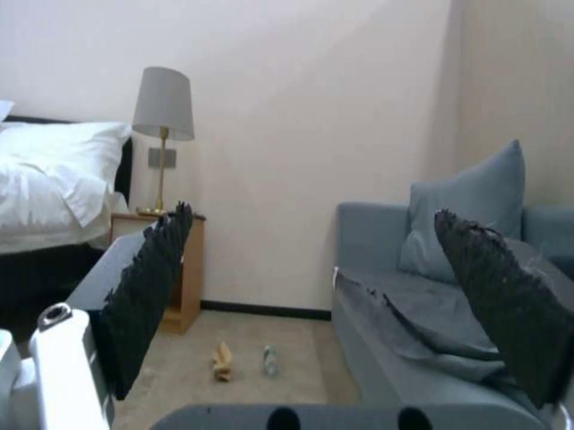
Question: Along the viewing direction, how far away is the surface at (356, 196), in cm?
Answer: 188.3cm.

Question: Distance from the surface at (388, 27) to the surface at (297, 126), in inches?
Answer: 30.0in.

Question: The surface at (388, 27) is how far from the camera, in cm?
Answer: 187.3cm.

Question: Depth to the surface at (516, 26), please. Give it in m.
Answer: 1.393m.

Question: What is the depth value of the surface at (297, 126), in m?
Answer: 1.886m.

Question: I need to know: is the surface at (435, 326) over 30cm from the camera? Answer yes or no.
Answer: Yes.

